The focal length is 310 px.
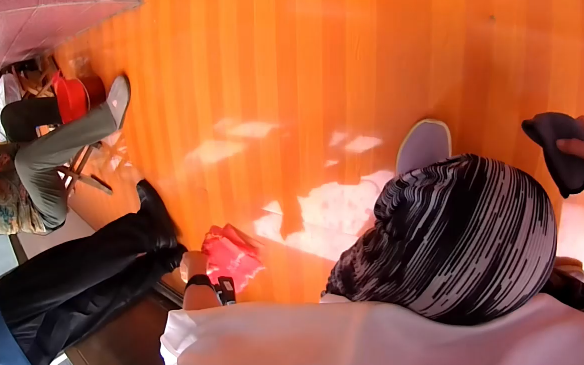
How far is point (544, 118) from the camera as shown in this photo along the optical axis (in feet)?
0.948

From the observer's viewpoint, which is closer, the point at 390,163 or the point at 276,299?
the point at 390,163

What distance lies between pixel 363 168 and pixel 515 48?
1.231 ft

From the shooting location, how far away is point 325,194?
68.1cm

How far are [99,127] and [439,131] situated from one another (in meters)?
1.069

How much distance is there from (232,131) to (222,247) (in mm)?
291

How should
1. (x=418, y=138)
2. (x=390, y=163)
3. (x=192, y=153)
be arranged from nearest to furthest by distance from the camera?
(x=418, y=138) < (x=390, y=163) < (x=192, y=153)

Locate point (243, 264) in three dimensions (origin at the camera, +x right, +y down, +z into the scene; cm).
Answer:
(-11.7, 20.0, 72.0)

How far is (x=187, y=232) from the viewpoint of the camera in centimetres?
108.8

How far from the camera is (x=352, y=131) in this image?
593 mm

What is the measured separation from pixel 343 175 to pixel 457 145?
244 millimetres

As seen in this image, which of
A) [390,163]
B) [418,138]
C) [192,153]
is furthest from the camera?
[192,153]

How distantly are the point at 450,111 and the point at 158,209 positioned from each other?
3.296 feet

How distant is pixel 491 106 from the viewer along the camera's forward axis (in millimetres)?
432

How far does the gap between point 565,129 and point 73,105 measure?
4.516 feet

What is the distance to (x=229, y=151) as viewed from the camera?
0.801 metres

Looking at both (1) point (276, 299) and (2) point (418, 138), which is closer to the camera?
(2) point (418, 138)

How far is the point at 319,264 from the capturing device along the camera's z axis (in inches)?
30.92

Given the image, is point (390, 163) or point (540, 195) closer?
point (540, 195)

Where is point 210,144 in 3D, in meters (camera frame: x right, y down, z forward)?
(-0.225, -0.101, 0.828)

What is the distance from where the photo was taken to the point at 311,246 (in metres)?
0.770

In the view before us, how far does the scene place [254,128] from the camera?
0.726 metres

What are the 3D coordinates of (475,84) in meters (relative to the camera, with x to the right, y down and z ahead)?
(0.310, -0.162, 0.433)
